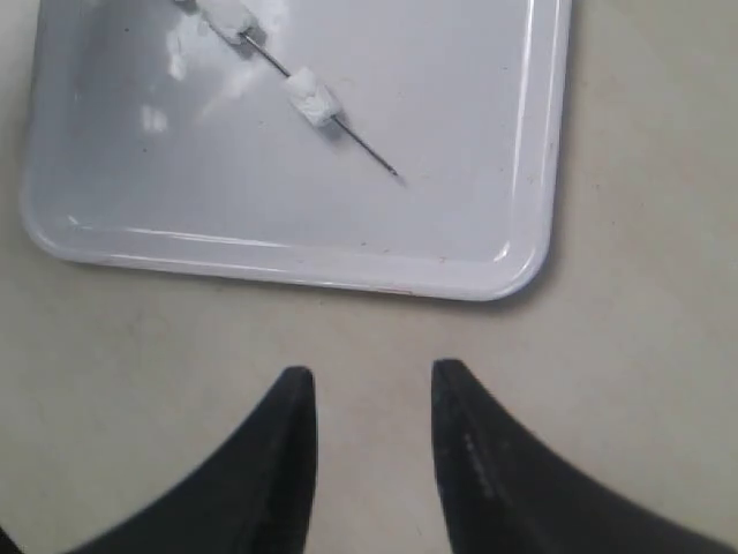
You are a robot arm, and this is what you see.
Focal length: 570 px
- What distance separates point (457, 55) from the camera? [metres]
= 0.278
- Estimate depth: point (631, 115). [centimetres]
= 27.1
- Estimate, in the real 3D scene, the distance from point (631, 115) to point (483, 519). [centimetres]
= 24.5
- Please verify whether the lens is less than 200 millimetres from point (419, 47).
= no
